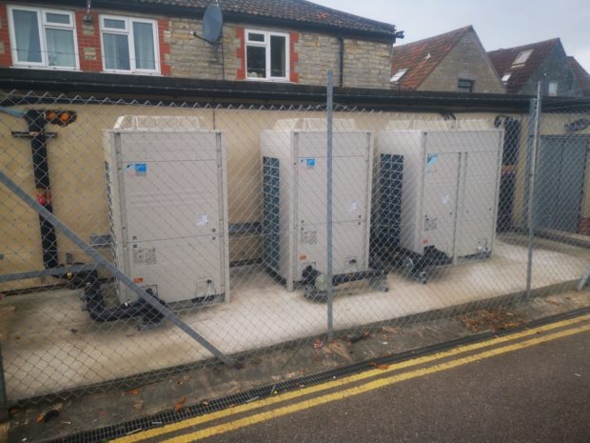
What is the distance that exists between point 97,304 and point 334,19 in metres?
13.4

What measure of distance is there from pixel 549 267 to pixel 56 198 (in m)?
8.60

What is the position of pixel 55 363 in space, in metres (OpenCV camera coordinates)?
(-2.61, 1.55, 4.41)

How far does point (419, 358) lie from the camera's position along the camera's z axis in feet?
15.0

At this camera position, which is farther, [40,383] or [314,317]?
[314,317]

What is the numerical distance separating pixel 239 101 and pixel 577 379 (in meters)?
6.15

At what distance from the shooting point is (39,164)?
618cm

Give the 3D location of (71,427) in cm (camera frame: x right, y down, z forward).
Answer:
(-191, 176, 346)

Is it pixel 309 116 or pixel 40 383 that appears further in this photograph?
pixel 309 116

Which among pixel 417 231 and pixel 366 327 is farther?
pixel 417 231

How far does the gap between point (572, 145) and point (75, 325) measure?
1201cm

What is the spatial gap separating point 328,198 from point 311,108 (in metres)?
3.54

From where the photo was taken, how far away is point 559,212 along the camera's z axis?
11.1 metres

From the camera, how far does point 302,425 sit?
3494mm

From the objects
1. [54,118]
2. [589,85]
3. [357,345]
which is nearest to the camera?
[357,345]

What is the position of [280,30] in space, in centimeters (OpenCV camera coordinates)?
(-51, -667, 1410)

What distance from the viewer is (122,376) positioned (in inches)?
162

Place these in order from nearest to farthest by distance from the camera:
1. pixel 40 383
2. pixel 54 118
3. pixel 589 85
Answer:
pixel 40 383
pixel 54 118
pixel 589 85

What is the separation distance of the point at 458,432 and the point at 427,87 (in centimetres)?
2107

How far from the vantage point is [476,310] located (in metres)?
5.84

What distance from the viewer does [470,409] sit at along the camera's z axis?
370cm

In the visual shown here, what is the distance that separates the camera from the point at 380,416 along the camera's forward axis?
3596 millimetres

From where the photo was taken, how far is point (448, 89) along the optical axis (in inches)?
874
